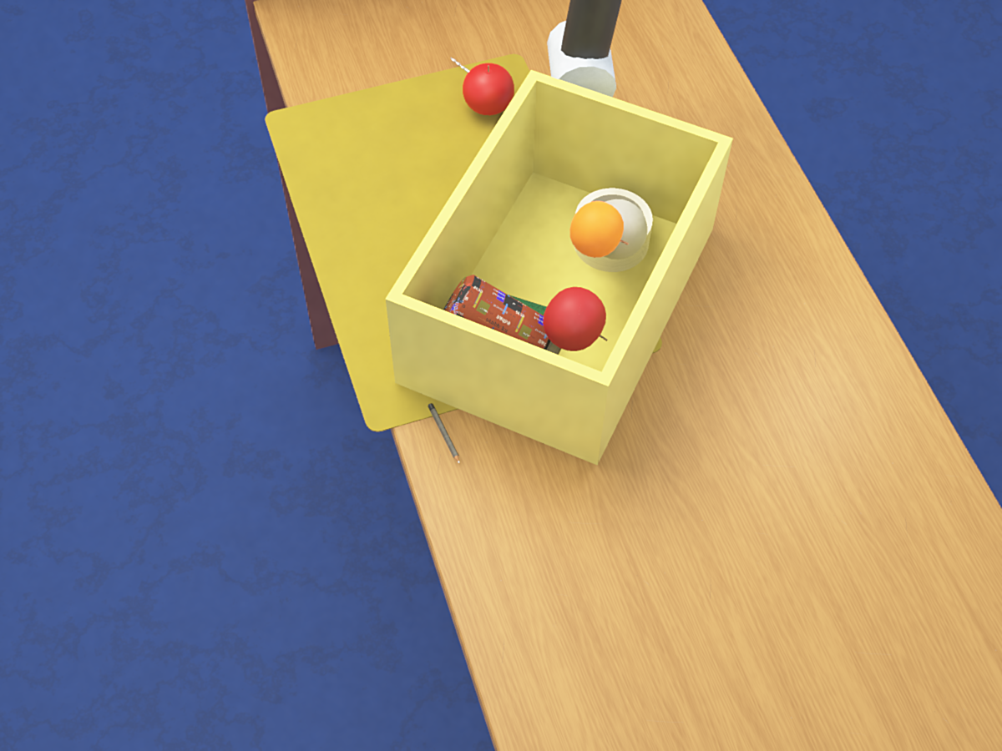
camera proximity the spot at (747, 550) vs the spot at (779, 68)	the spot at (747, 550)
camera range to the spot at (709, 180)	5.0ft
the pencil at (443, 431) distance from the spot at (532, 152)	1.3ft
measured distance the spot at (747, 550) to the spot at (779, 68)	6.4ft
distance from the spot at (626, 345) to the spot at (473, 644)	1.2ft
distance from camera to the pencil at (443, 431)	5.0ft
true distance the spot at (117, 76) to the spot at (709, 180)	6.6ft
